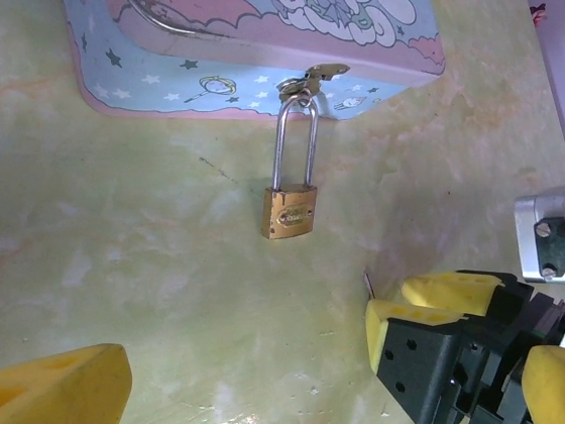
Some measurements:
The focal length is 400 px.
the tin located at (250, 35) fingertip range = 104mm
